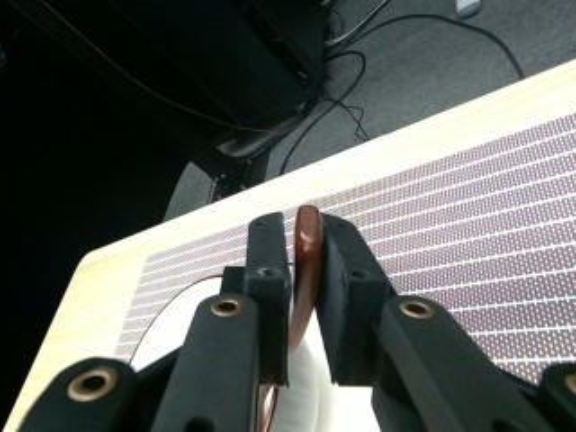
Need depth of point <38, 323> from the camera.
104.1 cm

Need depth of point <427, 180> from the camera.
25.6 cm

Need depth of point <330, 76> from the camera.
166.9 cm

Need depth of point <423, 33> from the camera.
143.4 cm

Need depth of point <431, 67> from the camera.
131.8 cm

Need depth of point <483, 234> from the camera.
21.6 cm

